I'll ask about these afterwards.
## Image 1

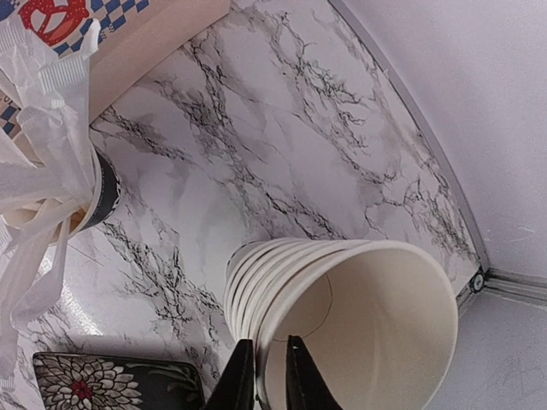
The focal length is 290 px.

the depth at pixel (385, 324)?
13.6cm.
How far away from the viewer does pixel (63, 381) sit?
23.4cm.
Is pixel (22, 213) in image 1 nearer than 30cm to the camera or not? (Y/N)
Y
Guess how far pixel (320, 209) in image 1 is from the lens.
About 31.8cm.
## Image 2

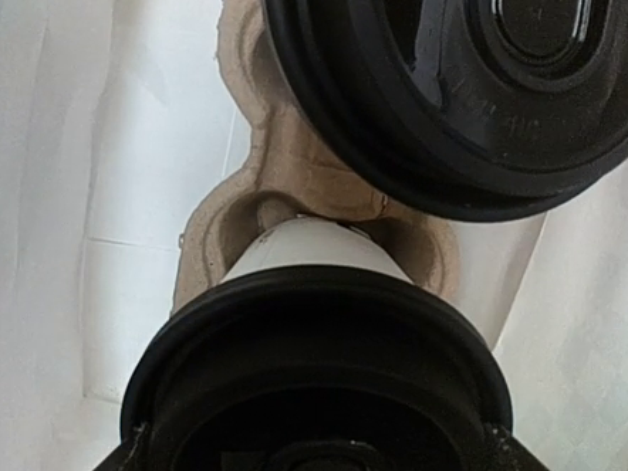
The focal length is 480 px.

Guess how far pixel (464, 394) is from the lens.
Estimated at 8.3cm.
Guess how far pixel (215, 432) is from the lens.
The depth is 7.8cm.
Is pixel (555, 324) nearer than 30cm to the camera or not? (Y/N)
Y
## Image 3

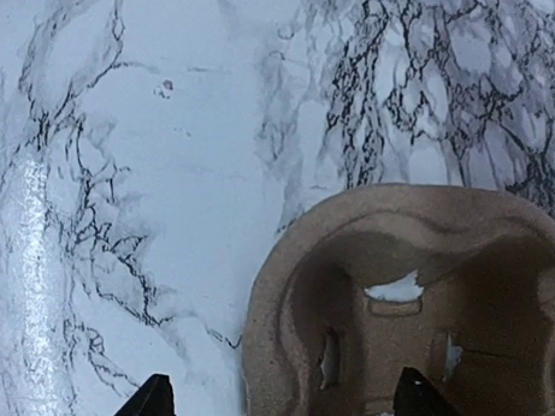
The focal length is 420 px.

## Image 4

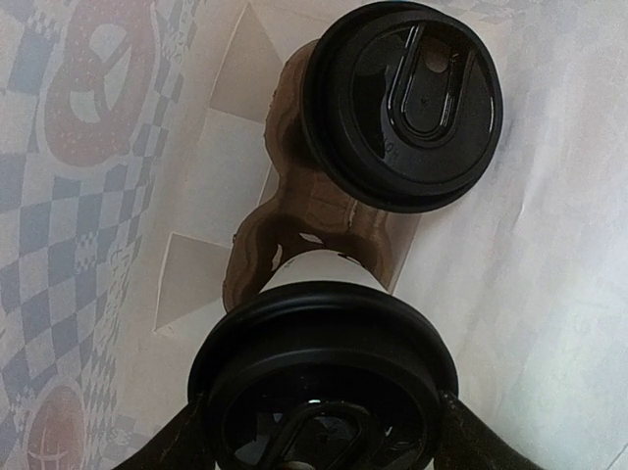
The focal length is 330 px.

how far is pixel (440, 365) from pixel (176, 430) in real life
I get 7.4cm.
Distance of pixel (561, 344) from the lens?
16.2cm, roughly.
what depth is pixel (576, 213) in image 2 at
I'd estimate 17.6cm.
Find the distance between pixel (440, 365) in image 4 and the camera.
8.7cm, roughly.
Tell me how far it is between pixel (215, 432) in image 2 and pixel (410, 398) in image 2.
3.4cm
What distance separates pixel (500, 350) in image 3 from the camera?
Depth: 11.7cm.
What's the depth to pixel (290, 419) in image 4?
Approximately 7.4cm.
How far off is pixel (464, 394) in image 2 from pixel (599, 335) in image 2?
13.7cm or so.
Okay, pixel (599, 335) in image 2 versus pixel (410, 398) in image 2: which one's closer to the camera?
That's pixel (410, 398) in image 2.
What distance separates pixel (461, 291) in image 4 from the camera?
20.9cm, roughly.
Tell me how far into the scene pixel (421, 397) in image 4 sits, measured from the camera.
Somewhere near 7.5cm.
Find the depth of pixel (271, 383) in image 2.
7.4cm.
